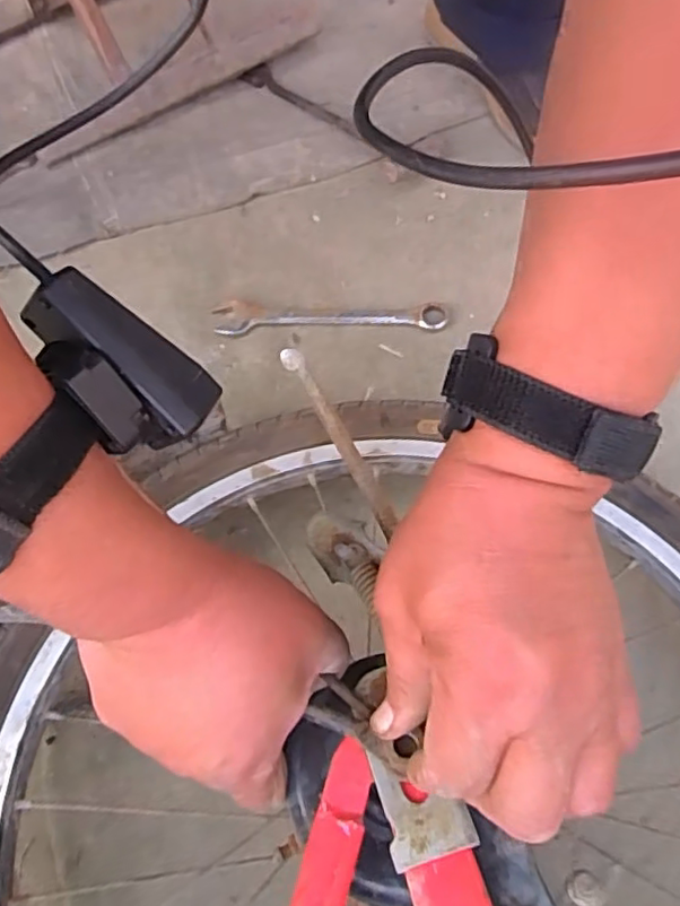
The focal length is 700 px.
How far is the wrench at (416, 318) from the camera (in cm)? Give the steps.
Edge pixels: (212, 314), (449, 314)
Real size across the line of sight ≈ 20.1 cm
Apparent size = 449 − 212 = 237 px
Distance = focal length × real size ÷ apparent size = 700 × 20.1 ÷ 237 = 59.4 cm
